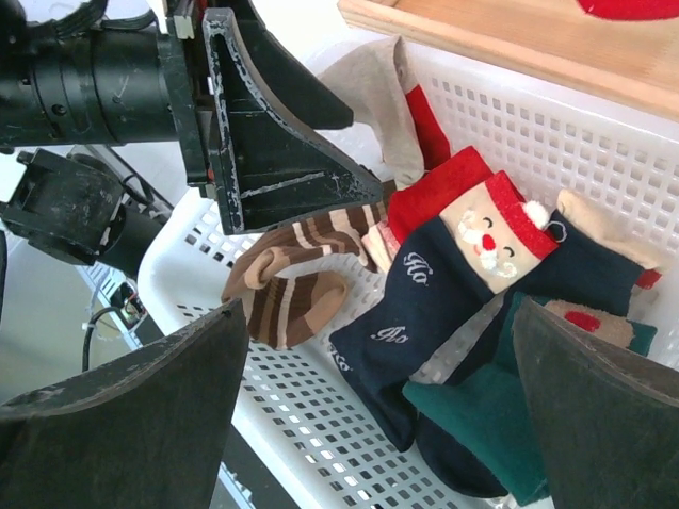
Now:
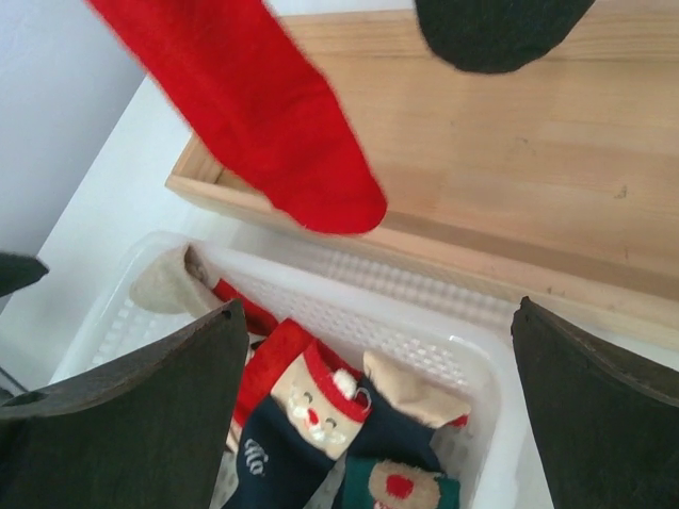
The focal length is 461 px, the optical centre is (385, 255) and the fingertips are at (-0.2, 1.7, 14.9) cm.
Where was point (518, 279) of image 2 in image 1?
out of view
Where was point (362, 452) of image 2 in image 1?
[533, 289]
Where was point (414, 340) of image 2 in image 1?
[655, 167]
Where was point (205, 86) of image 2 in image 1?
out of view
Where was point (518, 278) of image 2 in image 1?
out of view
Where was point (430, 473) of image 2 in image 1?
[618, 316]
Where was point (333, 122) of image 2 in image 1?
out of view
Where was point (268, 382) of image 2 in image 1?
[436, 206]
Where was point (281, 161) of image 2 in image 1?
out of view
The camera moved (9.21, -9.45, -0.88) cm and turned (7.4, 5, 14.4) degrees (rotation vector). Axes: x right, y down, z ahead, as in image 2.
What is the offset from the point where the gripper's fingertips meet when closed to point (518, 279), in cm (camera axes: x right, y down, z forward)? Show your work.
In image 1: out of view, so can't triangulate
Depth ≈ 29.1 cm
Right of the camera = (x - centre x) × depth / focal length = (518 - 385) × 29.1 / 461 = 8.4 cm
Down from the camera = (y - centre y) × depth / focal length = (279 - 255) × 29.1 / 461 = 1.5 cm
From the fingertips = (right, down, depth) - fingertips = (8.4, 1.5, 29.1) - (-0.2, 1.7, 14.9) = (8.6, -0.2, 14.2) cm
Between the fingers? no
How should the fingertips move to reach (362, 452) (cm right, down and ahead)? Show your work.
In image 1: (533, 289)
Lens distortion: small
With the camera's turn undone = (533, 289) rotated by (-7.4, -5, -14.4) degrees = (503, 315)
Shift in x = 503 - 362 = 141 px
Pixels from centre = 503 - 385 = 118 px
Depth = (focal length × move right - pixels from centre × move ahead) / shift = (461 × 9.21 - 118 × (-0.88)) / 141 = (4245.81 - (-103.84)) / 141 = 4349.65 / 141 = 30.8 cm
Right of the camera = (x - centre x) × depth / focal length = (362 - 385) × 30.8 / 461 = -1.5 cm
Down from the camera = (y - centre y) × depth / focal length = (452 - 255) × 30.8 / 461 = 13.2 cm
From the fingertips = (right, down, depth) - fingertips = (-1.5, 13.2, 30.8) - (-0.2, 1.7, 14.9) = (-1.3, 11.5, 15.9) cm
Between the fingers? no
